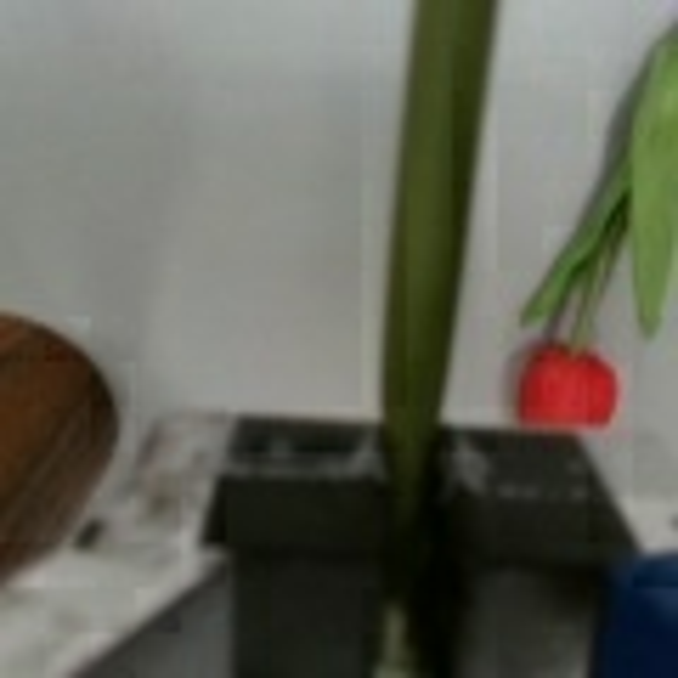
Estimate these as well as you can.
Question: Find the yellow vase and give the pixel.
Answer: No yellow vase visible.

Question: Looking at this photo, what's the depth of the red tulip, in cm? Don't use digits.
Answer: Thirty centimetres.

